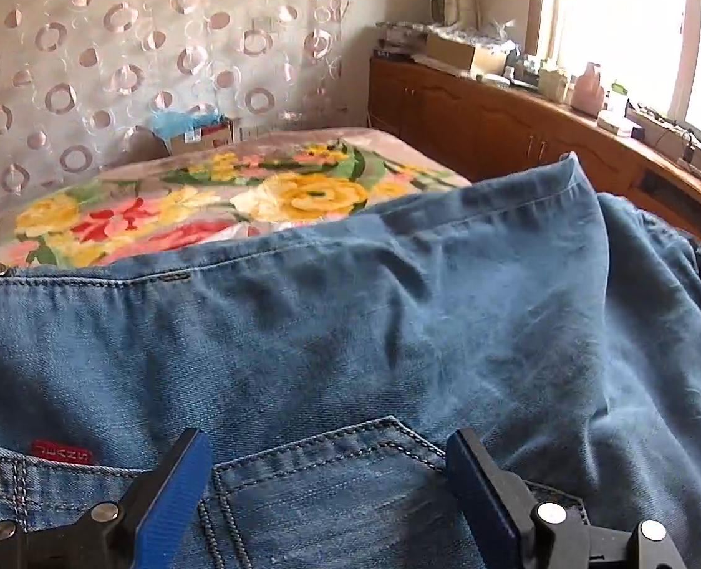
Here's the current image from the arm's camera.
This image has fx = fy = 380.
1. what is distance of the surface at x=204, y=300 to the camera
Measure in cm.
14.7 cm.
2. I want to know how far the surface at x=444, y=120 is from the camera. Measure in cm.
166.6 cm.
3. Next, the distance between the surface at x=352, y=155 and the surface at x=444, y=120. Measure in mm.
726 mm.
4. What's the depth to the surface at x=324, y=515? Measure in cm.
11.0 cm.
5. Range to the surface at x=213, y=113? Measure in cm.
167.9 cm.
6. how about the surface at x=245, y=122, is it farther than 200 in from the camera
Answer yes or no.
No.
